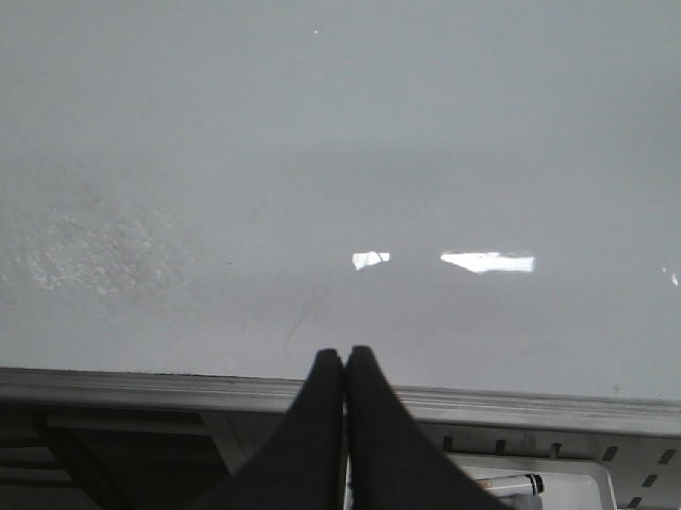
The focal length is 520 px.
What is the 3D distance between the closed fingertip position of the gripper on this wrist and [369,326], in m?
0.183

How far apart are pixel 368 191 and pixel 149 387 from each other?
0.178 m

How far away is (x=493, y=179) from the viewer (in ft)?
0.933

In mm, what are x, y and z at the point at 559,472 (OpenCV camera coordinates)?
(164, 175, 402)

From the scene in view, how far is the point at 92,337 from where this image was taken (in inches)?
12.78

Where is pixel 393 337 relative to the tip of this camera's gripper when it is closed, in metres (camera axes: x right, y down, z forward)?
(0.027, 0.022, 0.180)

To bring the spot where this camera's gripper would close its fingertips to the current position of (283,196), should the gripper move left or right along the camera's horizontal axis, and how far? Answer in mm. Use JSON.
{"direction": "left", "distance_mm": 36}

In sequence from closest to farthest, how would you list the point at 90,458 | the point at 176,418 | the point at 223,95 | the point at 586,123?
1. the point at 586,123
2. the point at 223,95
3. the point at 176,418
4. the point at 90,458

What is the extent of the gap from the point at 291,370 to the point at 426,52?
19.6 cm

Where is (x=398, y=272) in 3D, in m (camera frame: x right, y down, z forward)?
(0.030, 0.016, 0.295)

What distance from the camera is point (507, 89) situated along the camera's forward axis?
281 mm

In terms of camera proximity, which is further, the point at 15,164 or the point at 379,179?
the point at 15,164

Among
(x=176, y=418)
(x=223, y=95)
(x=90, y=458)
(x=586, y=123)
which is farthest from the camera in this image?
(x=90, y=458)

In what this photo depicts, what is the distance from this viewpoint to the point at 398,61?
28.8 cm

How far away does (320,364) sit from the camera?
0.104 m

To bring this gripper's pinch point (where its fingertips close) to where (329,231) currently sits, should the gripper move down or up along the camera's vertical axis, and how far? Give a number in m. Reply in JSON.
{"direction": "up", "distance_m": 0.039}

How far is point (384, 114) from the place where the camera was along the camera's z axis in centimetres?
29.1

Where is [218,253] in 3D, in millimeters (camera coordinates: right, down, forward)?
(-75, 6, 310)

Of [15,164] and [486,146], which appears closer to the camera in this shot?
[486,146]

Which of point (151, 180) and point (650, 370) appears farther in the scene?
point (151, 180)

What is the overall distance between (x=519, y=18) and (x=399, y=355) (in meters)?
0.194

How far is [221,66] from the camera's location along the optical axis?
30.3cm

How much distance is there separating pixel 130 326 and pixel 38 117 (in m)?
0.140

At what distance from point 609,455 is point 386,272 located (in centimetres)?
21.6

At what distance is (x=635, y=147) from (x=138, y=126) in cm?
27.7

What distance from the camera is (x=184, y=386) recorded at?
31.5 cm

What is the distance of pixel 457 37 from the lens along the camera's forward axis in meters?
0.283
